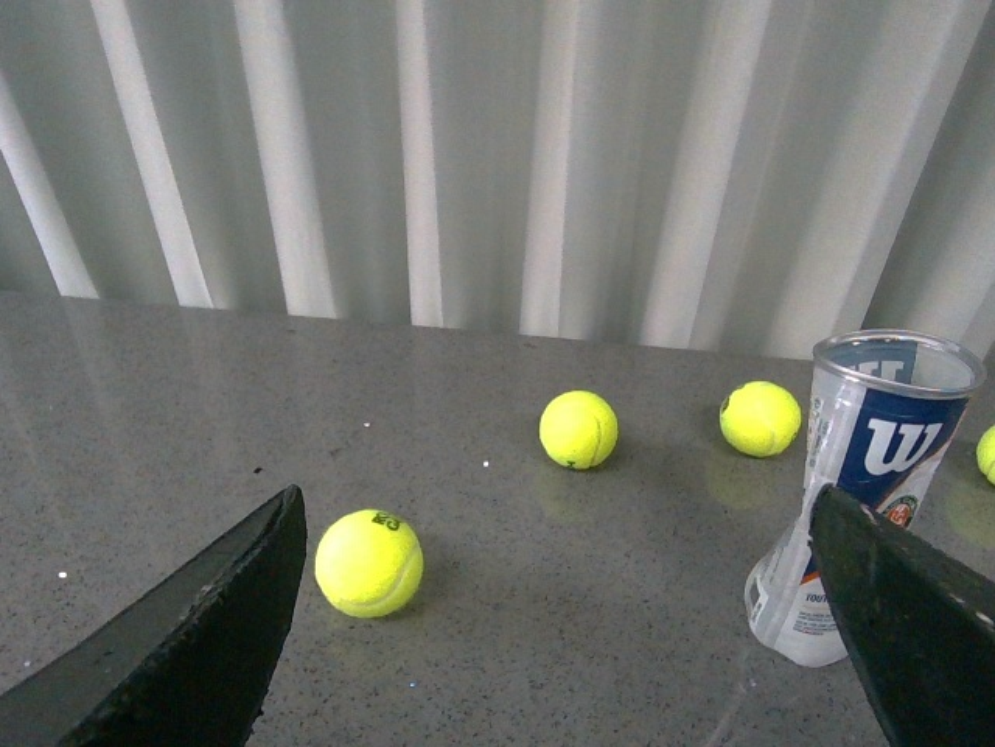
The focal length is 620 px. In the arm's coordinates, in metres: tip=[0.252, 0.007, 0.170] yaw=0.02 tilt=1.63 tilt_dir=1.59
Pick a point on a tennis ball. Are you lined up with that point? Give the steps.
Tennis ball: at (367, 561)
Going straight down, the gripper lands: below the picture
Offset right in the picture ~ -0.079 m
Offset up in the picture ~ 0.202 m
Picture right, in the arm's axes = (cos(yaw), sin(yaw)) = (cos(0.02), sin(0.02)) = (1.000, 0.020)
Picture up, in the arm's axes = (-sin(yaw), cos(yaw)) = (-0.020, 1.000)
Move = offset right * picture right + offset up * picture up = -0.079 * (1.000, 0.020) + 0.202 * (-0.020, 1.000) = (-0.083, 0.200) m
Goal = tip + move = (0.252, 0.007) + (-0.083, 0.200) = (0.169, 0.207) m
Distance to move = sqrt((-0.083)**2 + 0.200**2) = 0.217 m
Lined up (within 0.02 m)? 0.217 >= 0.02, so no
